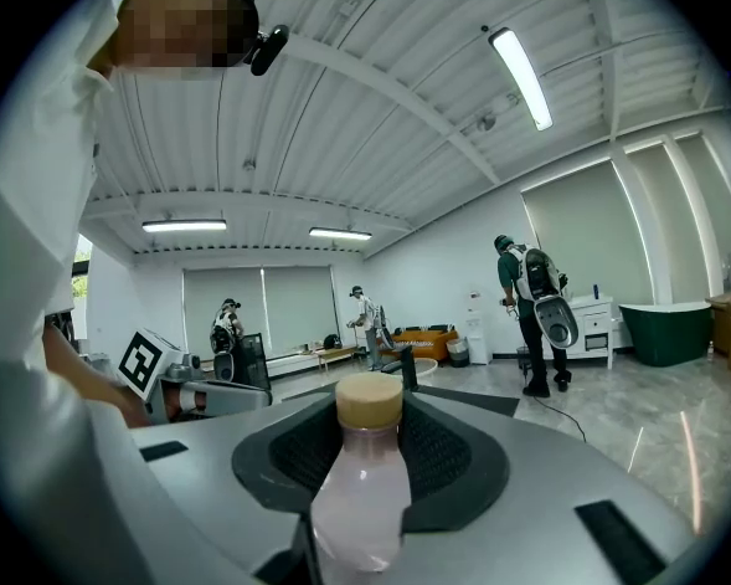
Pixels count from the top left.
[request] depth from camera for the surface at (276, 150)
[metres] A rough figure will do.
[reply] approx. 1.7 meters
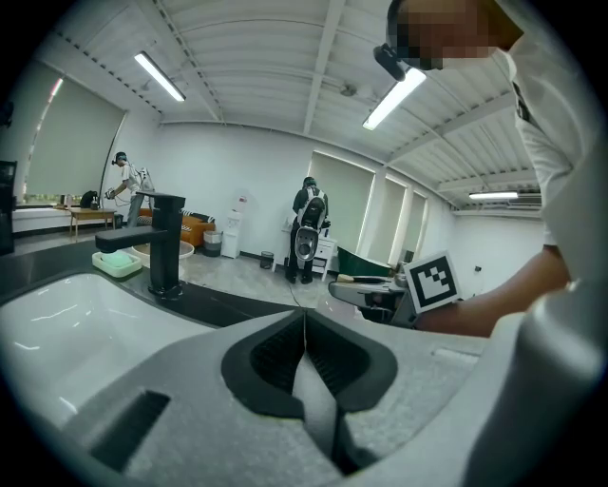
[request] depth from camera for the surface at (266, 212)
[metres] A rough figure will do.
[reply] approx. 2.9 meters
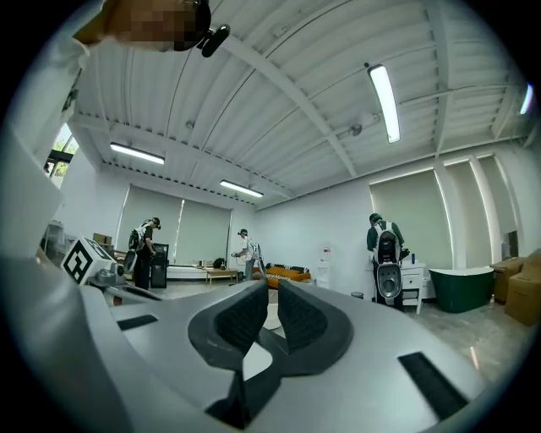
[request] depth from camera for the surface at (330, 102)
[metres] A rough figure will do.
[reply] approx. 1.3 meters
